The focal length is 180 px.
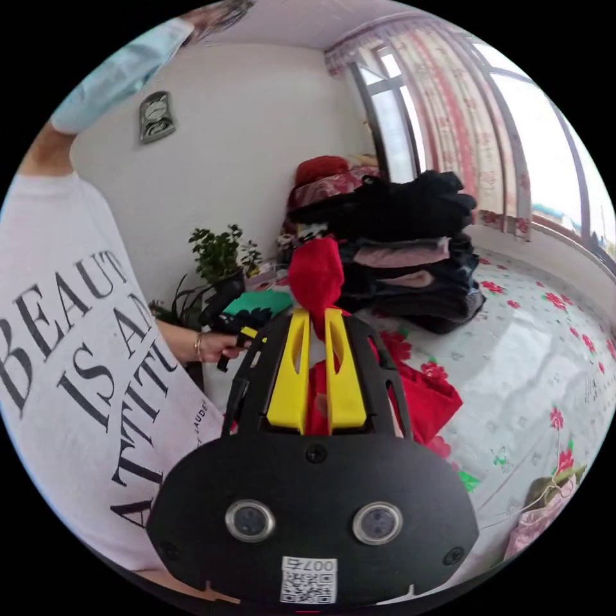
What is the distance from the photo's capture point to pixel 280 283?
3.529 feet

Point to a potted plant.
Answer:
(217, 256)

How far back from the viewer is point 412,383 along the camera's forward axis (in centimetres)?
42.7

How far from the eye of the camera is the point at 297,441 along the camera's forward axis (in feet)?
0.155

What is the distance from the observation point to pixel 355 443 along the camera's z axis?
4.6 cm

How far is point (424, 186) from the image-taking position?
35.9cm
